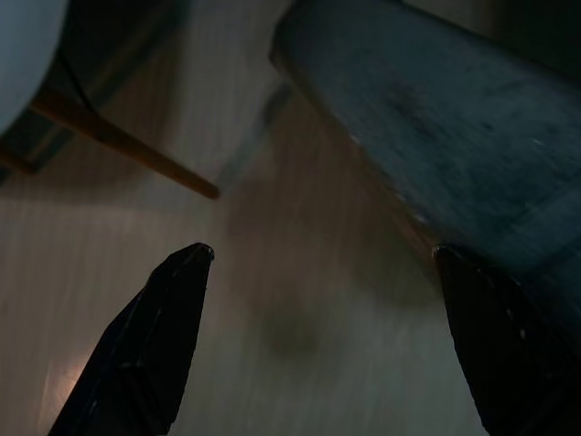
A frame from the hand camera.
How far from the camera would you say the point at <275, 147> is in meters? Relative to the camera, the point at <275, 147> sits at a depth of 0.555 m.
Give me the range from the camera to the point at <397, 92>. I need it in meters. The point at <397, 92> is at a depth of 0.140 m.
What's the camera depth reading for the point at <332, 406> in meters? The distance from the camera to the point at <332, 406> comes out to 0.530 m.
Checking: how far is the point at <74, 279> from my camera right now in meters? From where the picture was taken, the point at <74, 279> is about 0.654 m away.
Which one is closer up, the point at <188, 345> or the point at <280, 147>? Of the point at <188, 345> and the point at <280, 147>, the one in front from the camera's view is the point at <188, 345>.
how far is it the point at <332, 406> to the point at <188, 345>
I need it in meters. The distance of the point at <332, 406> from the point at <188, 345> is about 0.504 m.
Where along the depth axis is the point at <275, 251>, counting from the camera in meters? The z-distance from the camera to the point at <275, 251> is 0.549 m.
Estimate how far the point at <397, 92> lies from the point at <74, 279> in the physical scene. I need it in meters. The actual distance between the point at <74, 279> and the point at <397, 92> is close to 0.683 m.
